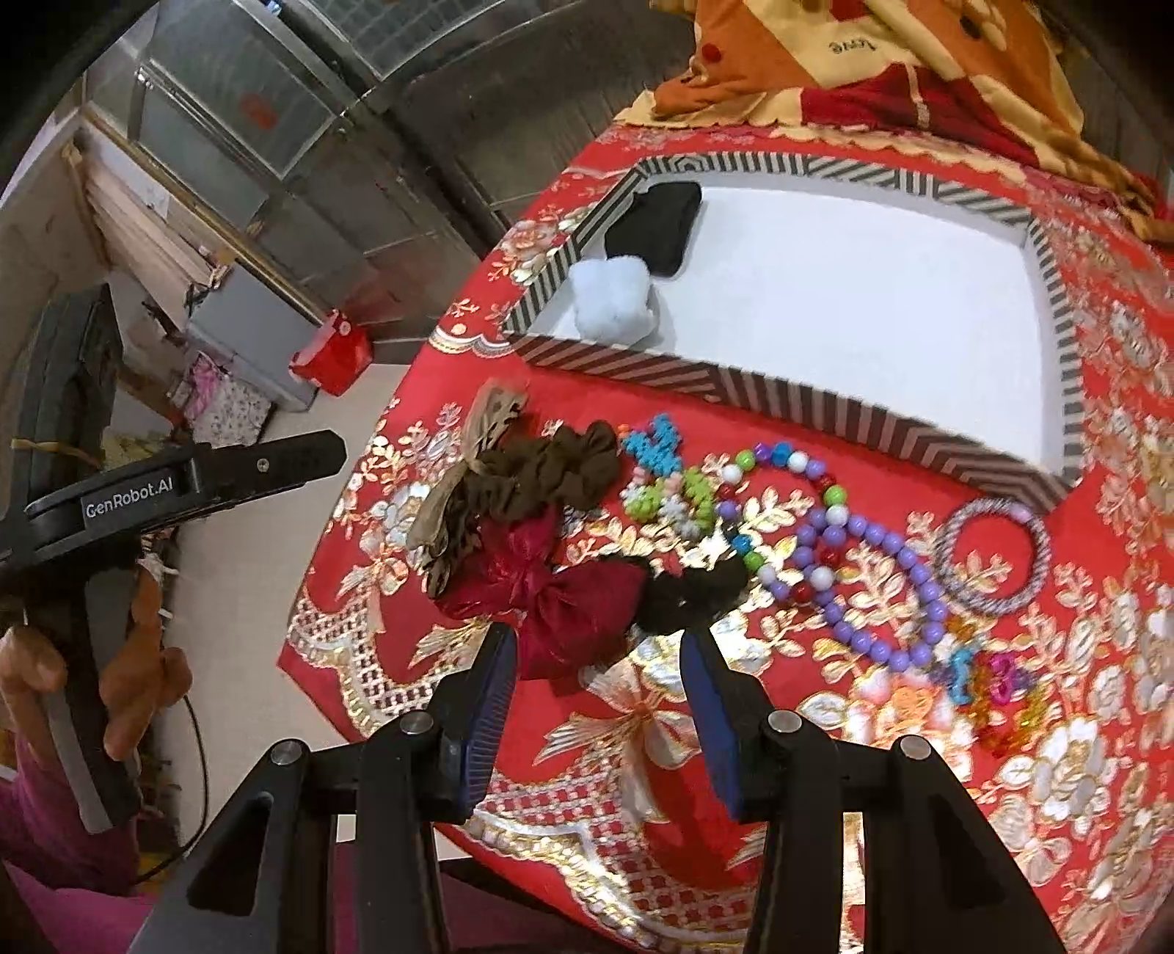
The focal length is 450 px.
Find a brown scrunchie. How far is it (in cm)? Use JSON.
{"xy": [569, 468], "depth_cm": 22.4}
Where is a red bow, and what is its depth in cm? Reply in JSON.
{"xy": [577, 614], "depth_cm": 19.1}
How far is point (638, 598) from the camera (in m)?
0.19
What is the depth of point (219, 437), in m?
2.31
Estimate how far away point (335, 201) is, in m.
1.07
